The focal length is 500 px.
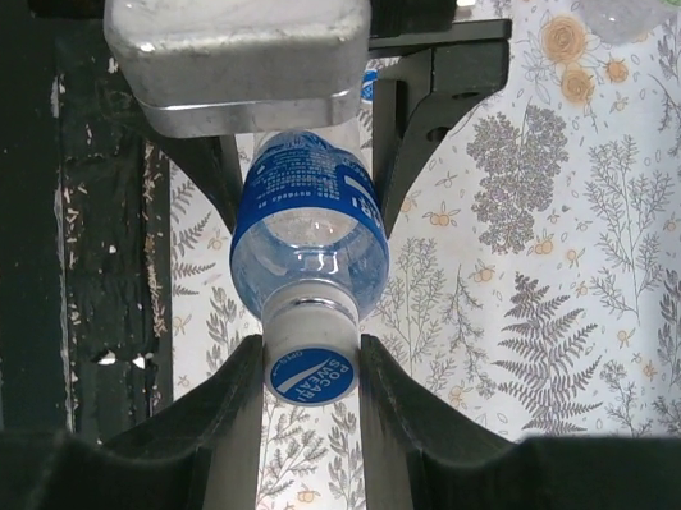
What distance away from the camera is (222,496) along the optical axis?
0.227 feet

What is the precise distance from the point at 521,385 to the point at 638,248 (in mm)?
161

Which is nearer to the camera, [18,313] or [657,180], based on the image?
[18,313]

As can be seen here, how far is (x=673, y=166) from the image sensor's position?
462 mm

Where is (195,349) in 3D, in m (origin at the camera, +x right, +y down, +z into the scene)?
(-0.122, 0.080, 0.415)

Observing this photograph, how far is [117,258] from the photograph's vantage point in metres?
0.412

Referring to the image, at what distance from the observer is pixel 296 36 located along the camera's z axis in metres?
0.076

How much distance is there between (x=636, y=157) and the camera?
1.501 feet

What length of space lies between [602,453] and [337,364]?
112mm

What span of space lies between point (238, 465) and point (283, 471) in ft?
1.243

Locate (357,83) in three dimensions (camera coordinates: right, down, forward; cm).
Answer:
(0.3, -3.0, 9.0)

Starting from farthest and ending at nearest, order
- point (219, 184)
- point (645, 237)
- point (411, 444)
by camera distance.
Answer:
point (645, 237) → point (219, 184) → point (411, 444)

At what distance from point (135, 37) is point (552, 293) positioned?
43.9cm

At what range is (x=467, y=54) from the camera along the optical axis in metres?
0.137

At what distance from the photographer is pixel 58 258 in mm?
403

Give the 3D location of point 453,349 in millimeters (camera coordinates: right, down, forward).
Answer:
(99, 83, 440)

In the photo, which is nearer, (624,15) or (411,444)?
(411,444)

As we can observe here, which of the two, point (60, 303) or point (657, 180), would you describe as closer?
point (60, 303)

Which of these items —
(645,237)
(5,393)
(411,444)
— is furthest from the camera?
(645,237)

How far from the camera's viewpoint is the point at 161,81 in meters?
0.081

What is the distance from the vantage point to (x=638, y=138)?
1.501 ft

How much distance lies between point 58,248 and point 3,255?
4.5 cm

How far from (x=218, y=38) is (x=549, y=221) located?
0.424 m
